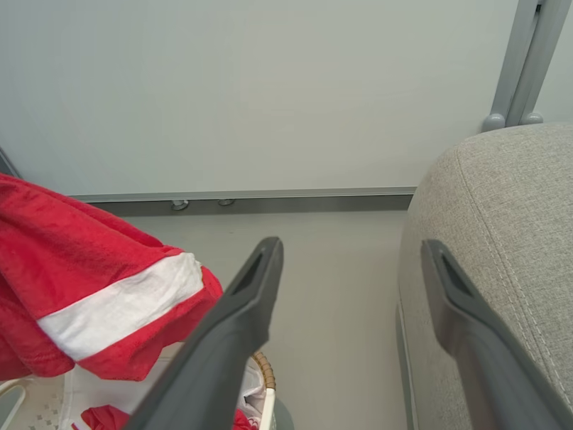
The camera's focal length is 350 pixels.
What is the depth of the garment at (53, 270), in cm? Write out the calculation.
Physical size ≈ 12.7 cm
Edges: (53, 192), (53, 375)
Size in pixels = 375 − 192 = 183 px
Distance = focal length × physical size ÷ size in pixels = 350 × 12.7 ÷ 183 = 24.3 cm
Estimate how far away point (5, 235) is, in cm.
21.3
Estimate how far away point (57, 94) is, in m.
0.58
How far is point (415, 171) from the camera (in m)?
0.69
